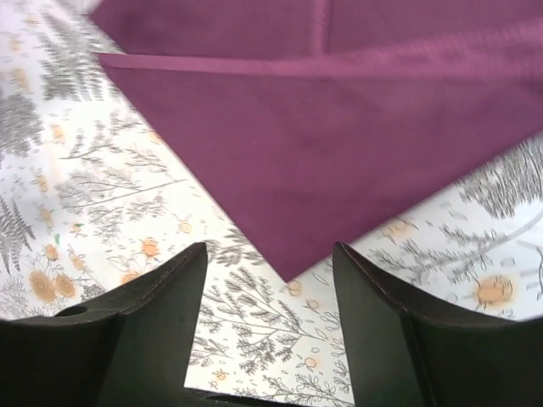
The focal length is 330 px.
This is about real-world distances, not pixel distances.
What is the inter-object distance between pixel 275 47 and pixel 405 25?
0.073 metres

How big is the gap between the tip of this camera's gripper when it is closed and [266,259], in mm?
101

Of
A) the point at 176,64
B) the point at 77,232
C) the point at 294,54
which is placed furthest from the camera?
the point at 77,232

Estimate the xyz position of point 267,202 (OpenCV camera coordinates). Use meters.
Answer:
(-0.003, -0.004, 0.231)

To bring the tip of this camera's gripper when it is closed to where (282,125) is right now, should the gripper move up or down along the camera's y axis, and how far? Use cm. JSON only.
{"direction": "up", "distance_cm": 7.1}

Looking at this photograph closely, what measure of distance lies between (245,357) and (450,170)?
223 millimetres

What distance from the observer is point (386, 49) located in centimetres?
18.1

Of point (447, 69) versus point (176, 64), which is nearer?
point (447, 69)

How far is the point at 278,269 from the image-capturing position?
242mm

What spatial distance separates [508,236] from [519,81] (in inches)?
3.32

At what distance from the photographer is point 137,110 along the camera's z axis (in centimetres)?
25.5

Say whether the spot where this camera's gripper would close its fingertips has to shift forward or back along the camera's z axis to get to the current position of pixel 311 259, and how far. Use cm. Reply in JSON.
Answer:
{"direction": "forward", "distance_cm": 7.9}

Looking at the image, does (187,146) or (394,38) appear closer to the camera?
(394,38)

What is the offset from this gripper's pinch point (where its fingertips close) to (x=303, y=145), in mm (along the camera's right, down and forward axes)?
(21, -58, 62)

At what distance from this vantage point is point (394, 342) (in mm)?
73

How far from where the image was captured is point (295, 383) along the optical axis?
27.8 cm

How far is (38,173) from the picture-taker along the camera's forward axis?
0.323 m

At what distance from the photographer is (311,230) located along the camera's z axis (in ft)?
0.722

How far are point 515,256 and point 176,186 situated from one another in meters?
0.234

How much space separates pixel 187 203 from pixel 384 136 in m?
0.157

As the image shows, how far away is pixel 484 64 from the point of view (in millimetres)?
165

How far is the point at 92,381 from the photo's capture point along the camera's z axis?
0.060 meters

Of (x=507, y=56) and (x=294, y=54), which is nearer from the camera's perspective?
(x=507, y=56)

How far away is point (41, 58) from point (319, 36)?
0.792 ft

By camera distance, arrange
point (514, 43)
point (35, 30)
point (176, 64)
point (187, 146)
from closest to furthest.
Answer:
point (514, 43), point (176, 64), point (187, 146), point (35, 30)

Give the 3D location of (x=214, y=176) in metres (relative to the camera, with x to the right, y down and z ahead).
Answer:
(-0.043, -0.023, 0.248)

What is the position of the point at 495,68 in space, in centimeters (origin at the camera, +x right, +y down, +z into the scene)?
(11.1, -6.9, 16.4)
